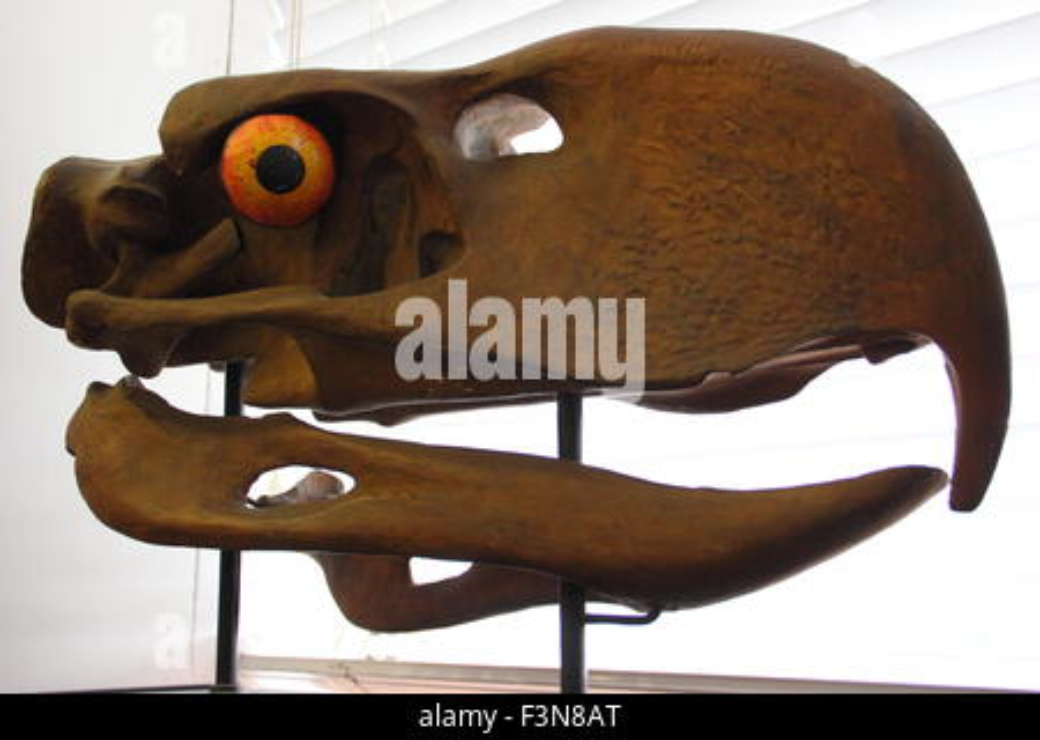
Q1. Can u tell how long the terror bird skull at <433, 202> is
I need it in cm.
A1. Maybe 56.5 centimetres.

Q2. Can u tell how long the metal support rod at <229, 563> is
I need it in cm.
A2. Maybe 23.1 centimetres.

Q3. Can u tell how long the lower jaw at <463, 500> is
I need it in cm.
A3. Maybe 49.4 centimetres.

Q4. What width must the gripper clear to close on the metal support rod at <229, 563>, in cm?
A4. About 1.3 centimetres across.

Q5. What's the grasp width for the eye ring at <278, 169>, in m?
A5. Maybe 0.070 metres.

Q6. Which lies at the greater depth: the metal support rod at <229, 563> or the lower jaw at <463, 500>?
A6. I think the metal support rod.

